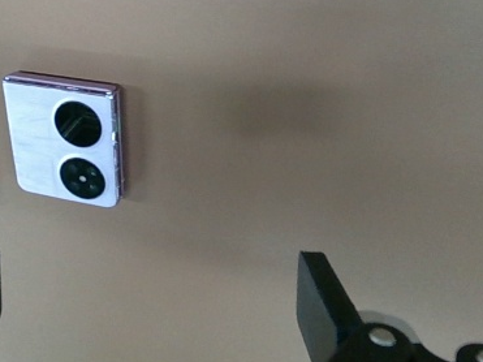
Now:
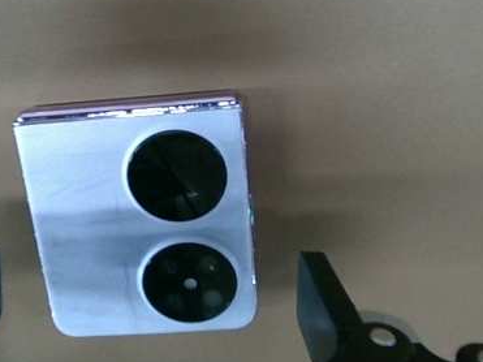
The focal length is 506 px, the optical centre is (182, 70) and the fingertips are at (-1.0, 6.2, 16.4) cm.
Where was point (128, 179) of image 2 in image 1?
[55, 120]
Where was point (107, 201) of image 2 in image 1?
[44, 128]
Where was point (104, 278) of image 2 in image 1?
[42, 165]
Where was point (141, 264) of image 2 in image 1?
[59, 163]
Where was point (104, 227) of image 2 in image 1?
[42, 141]
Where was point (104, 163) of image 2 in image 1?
[44, 109]
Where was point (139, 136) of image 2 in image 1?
[61, 100]
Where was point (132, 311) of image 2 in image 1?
[54, 185]
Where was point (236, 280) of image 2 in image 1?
[104, 182]
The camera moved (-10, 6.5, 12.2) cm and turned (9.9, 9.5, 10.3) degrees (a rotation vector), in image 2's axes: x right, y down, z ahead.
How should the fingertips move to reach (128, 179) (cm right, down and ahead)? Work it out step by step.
In image 1: (55, 120)
Lens distortion: small
Corrected for the turn = (55, 120) rotated by (-9.9, -9.5, -10.3) degrees = (-25, 249)
Disparity in x = -25 - 128 = -153 px
Pixels from centre = -25 - 182 = -207 px
Depth = (focal length · move right - pixels from centre · move ahead) / disparity = (506 · (-10) - (-207) · 12.2) / (-153) = (-5060 - (-2525.4)) / (-153) = -2534.6 / (-153) = 16.6 cm
Right of the camera = (x - centre x) · depth / focal length = (128 - 182) · 16.6 / 506 = -1.8 cm
Down from the camera = (y - centre y) · depth / focal length = (179 - 70) · 16.6 / 506 = 3.6 cm
Offset = (right, down, depth) - fingertips = (-1.8, 3.6, 16.6) - (-1.0, 6.2, 16.4) = (-0.8, -2.6, 0.2) cm
Would the fingertips close on that exact spot? no
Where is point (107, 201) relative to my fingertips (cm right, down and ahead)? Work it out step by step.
In image 1: (44, 128)
Lens distortion: small
Corrected for the turn = (44, 128) rotated by (-9.9, -9.5, -10.3) degrees = (-36, 260)
Disparity in x = -36 - 107 = -143 px
Pixels from centre = -36 - 182 = -218 px
Depth = (focal length · move right - pixels from centre · move ahead) / disparity = (506 · (-10) - (-218) · 12.2) / (-143) = (-5060 - (-2659.6)) / (-143) = -2400.4 / (-143) = 16.8 cm
Right of the camera = (x - centre x) · depth / focal length = (107 - 182) · 16.8 / 506 = -2.5 cm
Down from the camera = (y - centre y) · depth / focal length = (201 - 70) · 16.8 / 506 = 4.3 cm
Offset = (right, down, depth) - fingertips = (-2.5, 4.3, 16.8) - (-1.0, 6.2, 16.4) = (-1.5, -1.9, 0.4) cm
Would the fingertips close on that exact spot? no
